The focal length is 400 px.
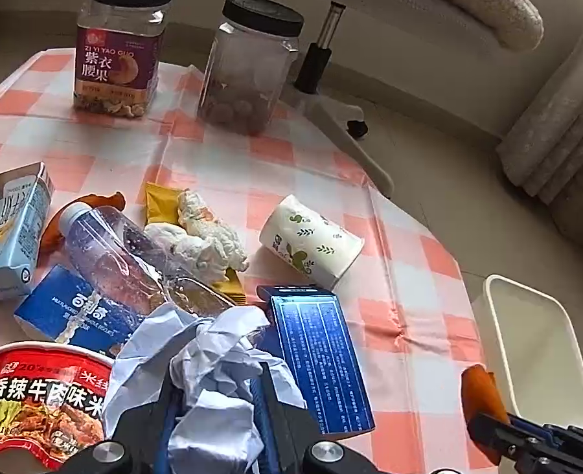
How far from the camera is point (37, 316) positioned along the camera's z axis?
23.5 centimetres

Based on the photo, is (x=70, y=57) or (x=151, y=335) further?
(x=70, y=57)

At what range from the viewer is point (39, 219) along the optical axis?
0.271 metres

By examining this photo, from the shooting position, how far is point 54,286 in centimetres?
25.5

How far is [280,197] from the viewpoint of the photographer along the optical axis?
0.438 m

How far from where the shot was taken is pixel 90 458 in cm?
6.2

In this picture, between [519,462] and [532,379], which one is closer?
[519,462]

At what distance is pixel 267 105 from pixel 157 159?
15.7 centimetres

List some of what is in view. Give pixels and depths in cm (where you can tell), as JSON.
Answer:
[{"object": "milk carton", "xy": [10, 233], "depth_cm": 24.0}, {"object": "crushed clear bottle", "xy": [123, 252]}, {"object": "red noodle cup", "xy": [32, 408], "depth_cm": 17.1}, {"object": "peel", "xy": [482, 401], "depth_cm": 21.8}, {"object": "crumpled pale-blue paper wad", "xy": [214, 434], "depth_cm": 8.4}, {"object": "yellow wrapper", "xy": [161, 203], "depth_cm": 35.3}]

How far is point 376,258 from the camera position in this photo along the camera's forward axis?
1.409ft

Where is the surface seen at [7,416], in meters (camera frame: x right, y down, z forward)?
(-0.153, 0.097, 0.161)

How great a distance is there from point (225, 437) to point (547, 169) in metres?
1.660

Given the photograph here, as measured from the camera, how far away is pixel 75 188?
0.345 metres

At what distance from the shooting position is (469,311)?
17.38 inches

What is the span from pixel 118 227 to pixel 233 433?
234mm

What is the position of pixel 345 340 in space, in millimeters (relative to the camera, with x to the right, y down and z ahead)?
(42, 77, 292)

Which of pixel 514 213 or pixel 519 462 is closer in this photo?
pixel 519 462

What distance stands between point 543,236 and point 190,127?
1451mm
